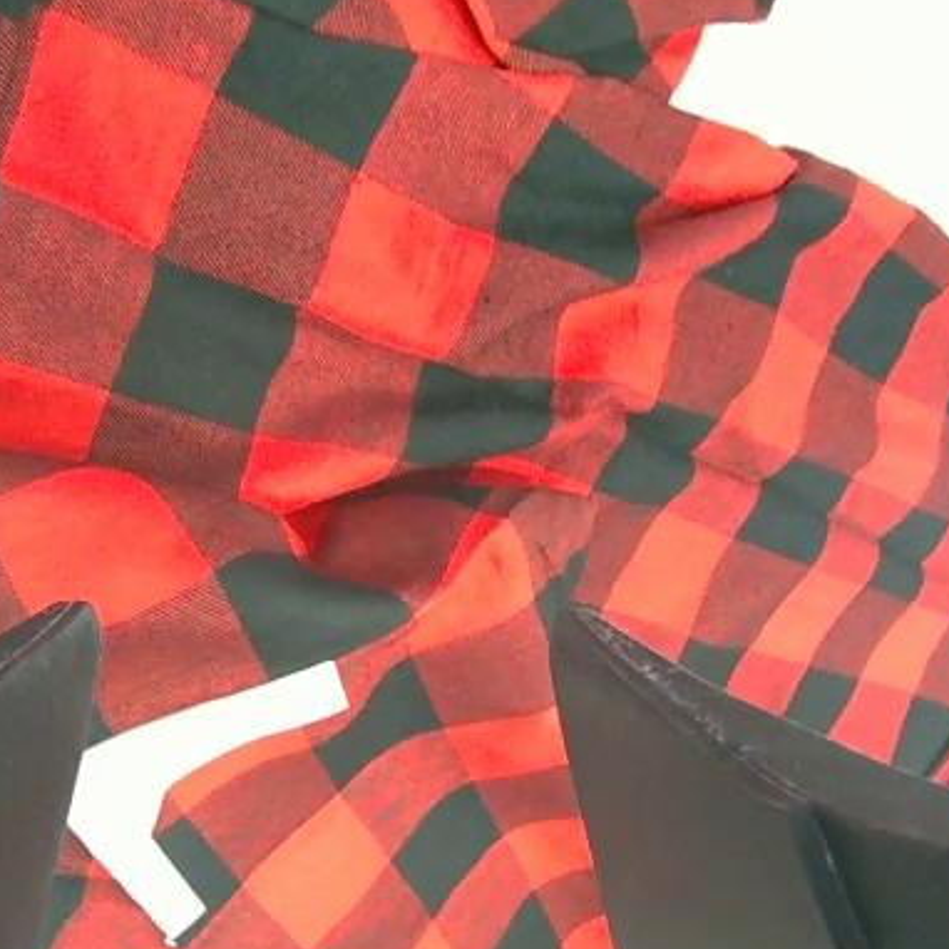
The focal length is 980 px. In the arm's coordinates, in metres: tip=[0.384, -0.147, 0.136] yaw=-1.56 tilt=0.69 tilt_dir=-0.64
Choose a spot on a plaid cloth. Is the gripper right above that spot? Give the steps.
Plaid cloth: at (269, 284)
Where the gripper would land: (129, 447)
Gap right in the image ≈ 0.037 m
Gap up in the image ≈ 0.039 m
Image right, in the arm's axes = (cos(yaw), sin(yaw)) = (cos(-1.56), sin(-1.56)) = (0.011, -1.000)
Image up, in the arm's axes = (-sin(yaw), cos(yaw)) = (1.000, 0.011)
Move = gap right · image right + gap up · image up = 0.037 · (0.011, -1.000) + 0.039 · (1.000, 0.011) = (0.039, -0.037) m
Goal = tip + move = (0.384, -0.147) + (0.039, -0.037) = (0.423, -0.184) m
Length of the move = √(0.039² + (-0.037)²) = 0.054 m
Lined up (within 0.02 m)? 0.054 ≥ 0.02, so no
